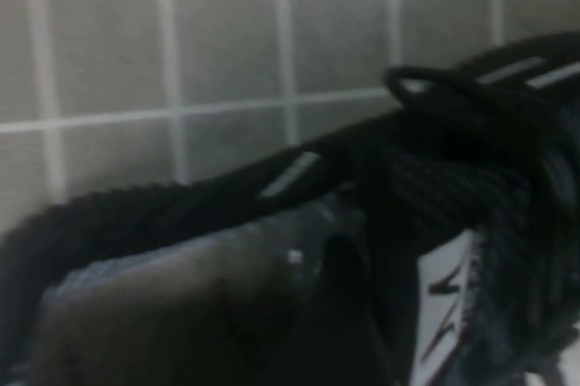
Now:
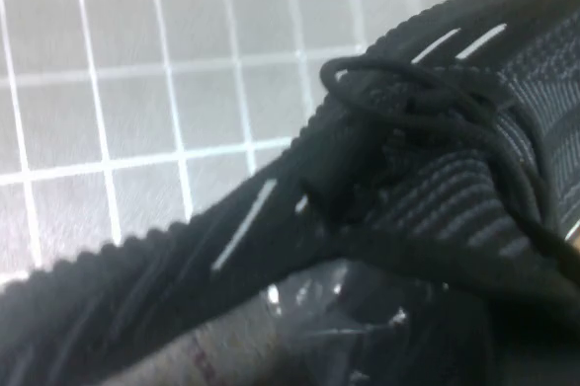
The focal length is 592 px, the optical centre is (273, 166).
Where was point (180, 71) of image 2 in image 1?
out of view
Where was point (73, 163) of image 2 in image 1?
out of view
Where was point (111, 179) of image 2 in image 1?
[57, 140]
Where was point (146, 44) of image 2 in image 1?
out of view
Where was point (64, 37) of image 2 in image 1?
out of view
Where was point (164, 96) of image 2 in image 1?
[148, 3]
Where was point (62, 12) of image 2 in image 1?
out of view
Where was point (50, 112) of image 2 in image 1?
out of view
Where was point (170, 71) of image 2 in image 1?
out of view
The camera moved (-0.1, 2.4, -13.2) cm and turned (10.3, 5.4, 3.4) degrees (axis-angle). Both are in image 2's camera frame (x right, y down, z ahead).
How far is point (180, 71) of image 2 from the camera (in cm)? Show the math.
Match in image 1: out of view, so can't triangulate
Estimated depth ≈ 33.2 cm
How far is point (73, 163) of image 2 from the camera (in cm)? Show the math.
Match in image 1: out of view, so can't triangulate
Estimated depth ≈ 31.3 cm
